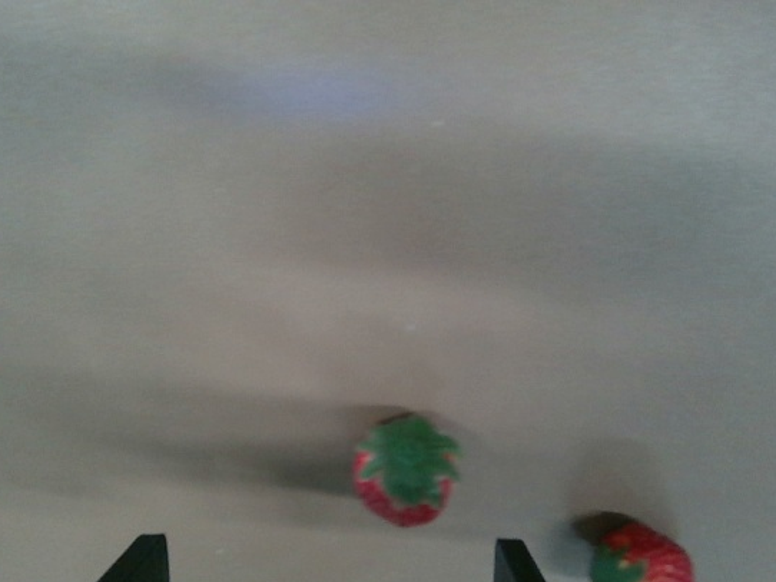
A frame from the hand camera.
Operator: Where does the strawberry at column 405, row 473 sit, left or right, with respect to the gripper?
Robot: Right
